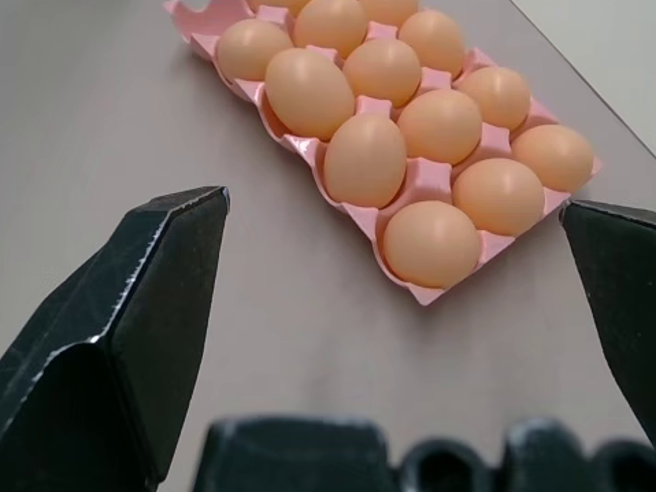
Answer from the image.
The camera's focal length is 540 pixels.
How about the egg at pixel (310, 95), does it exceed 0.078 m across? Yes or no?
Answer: no
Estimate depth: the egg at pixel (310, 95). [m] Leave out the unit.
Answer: 0.263
